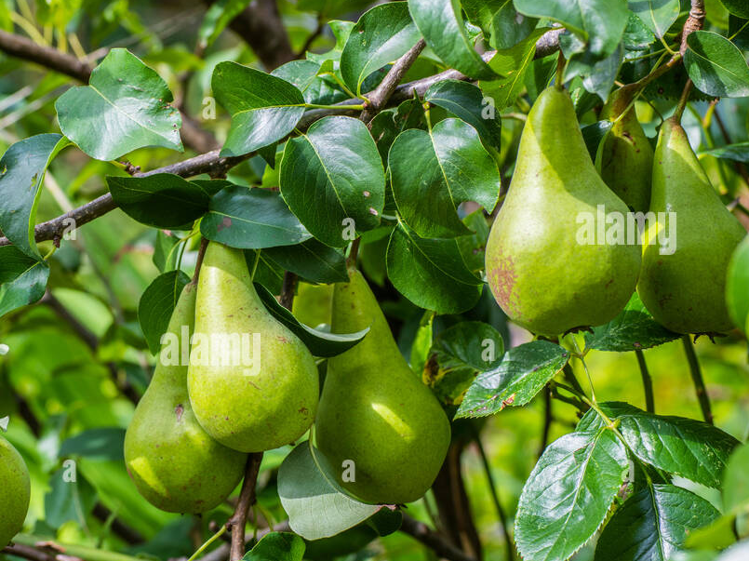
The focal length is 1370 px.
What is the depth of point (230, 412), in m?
0.57
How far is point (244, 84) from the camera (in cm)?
59.9
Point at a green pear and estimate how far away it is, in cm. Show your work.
Pixel: (560, 232)
Opposite edges: (548, 86), (568, 331)
Size in the image = sqrt((568 - 548)^2 + (331 - 86)^2) = 246 px
Physical size: about 9.9 cm
Depth = focal length * physical size / size in the image = 1370 * 9.9 / 246 = 55.1 cm
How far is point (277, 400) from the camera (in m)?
0.56
